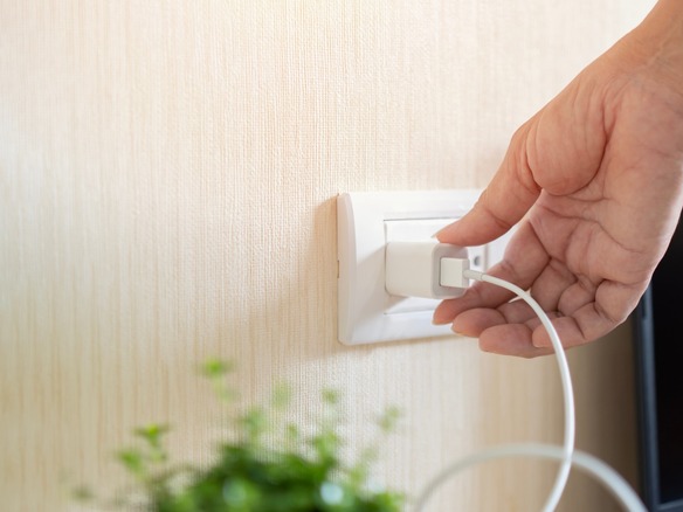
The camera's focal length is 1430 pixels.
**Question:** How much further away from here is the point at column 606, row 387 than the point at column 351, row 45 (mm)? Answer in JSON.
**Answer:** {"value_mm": 133}

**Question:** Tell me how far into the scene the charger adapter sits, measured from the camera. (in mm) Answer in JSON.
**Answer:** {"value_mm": 758}

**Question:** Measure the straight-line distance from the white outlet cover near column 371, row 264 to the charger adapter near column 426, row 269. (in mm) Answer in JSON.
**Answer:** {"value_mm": 37}

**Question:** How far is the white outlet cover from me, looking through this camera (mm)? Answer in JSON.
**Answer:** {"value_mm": 779}

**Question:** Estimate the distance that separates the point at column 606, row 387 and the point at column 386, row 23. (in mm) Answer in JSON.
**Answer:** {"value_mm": 277}

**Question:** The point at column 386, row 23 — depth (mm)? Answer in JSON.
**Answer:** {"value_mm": 786}

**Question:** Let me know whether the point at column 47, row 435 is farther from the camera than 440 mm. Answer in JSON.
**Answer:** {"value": true}

